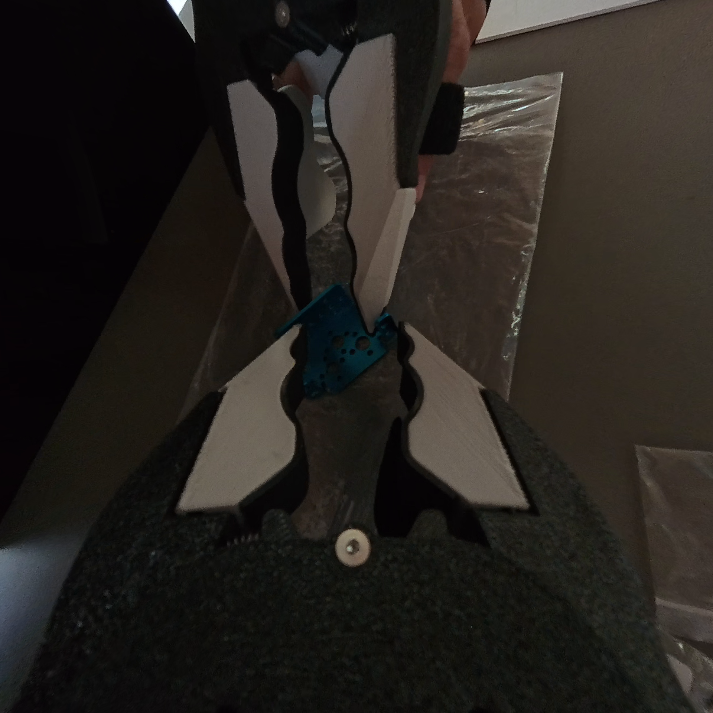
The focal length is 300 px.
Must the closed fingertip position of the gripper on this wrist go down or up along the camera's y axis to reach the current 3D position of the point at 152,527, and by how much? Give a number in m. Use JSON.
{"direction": "down", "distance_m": 0.048}

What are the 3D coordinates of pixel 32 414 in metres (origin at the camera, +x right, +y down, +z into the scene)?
(-0.222, 0.040, 0.205)

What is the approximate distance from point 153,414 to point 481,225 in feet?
0.742

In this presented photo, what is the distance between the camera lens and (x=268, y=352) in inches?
4.32

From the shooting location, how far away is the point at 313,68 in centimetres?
12.5

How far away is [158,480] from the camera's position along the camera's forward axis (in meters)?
0.067

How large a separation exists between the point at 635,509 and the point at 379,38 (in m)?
0.182

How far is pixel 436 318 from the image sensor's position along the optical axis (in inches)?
6.05

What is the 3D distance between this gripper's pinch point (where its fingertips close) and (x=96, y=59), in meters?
0.230

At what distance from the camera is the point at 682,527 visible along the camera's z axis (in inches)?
4.17

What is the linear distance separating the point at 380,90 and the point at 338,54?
0.040 metres

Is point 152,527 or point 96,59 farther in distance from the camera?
point 96,59

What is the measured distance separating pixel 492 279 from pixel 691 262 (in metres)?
0.077

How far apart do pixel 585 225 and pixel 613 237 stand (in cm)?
1.3

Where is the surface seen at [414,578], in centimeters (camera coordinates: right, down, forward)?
(0.9, 3.5, 4.8)

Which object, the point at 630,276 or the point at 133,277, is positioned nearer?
the point at 630,276

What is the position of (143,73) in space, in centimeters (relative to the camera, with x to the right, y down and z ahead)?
(-14.6, -19.4, 20.5)

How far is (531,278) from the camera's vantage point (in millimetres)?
144

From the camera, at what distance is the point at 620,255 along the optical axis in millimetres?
135

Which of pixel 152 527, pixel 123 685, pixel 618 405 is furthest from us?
pixel 618 405

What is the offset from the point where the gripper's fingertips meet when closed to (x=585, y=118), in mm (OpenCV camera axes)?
(121, -109, 4)

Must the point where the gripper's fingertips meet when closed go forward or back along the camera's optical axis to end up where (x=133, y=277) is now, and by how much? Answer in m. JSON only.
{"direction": "forward", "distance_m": 0.081}

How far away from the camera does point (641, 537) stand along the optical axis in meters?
0.109

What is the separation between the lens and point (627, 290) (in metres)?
0.131

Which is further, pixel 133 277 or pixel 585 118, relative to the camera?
pixel 133 277

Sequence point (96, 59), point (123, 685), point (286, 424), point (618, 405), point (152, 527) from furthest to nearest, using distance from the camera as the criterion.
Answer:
point (96, 59), point (618, 405), point (286, 424), point (152, 527), point (123, 685)

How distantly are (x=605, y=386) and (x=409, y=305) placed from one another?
92 millimetres
